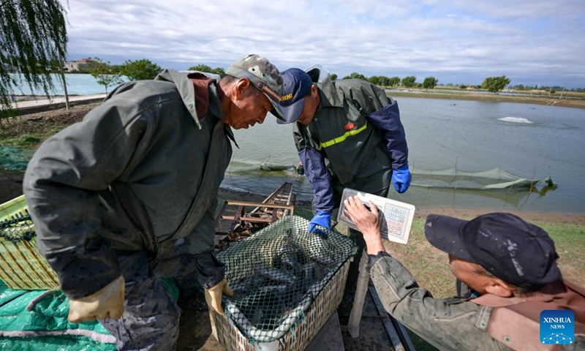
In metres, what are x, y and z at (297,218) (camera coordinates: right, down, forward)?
(0.05, 0.48, 3.06)

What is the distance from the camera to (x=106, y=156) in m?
1.21

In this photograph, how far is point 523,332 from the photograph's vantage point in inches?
46.9

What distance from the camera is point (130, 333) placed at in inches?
78.2

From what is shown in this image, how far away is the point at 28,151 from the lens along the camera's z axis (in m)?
9.80

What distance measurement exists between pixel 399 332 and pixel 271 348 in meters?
1.80

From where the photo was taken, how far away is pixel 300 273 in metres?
2.42

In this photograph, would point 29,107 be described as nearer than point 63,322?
No

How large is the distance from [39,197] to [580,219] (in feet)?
42.2

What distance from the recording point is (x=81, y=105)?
21000mm

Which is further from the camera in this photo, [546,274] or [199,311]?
[199,311]

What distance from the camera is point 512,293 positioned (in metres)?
1.35

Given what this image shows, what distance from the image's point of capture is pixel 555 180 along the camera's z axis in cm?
1219

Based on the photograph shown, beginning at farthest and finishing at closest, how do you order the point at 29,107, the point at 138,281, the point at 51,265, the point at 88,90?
1. the point at 88,90
2. the point at 29,107
3. the point at 138,281
4. the point at 51,265

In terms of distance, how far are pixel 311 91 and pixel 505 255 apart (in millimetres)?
1881

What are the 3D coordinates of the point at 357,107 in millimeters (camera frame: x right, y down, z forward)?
(651, -681, 2693)

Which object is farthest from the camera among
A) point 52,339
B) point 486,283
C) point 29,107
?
point 29,107

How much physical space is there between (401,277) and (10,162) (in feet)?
38.4

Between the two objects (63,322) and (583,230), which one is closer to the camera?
(63,322)

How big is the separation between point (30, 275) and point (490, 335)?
370cm

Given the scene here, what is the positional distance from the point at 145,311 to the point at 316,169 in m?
1.93

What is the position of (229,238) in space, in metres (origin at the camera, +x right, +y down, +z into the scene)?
(-0.88, 0.87, 3.76)

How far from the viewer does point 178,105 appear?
57.2 inches
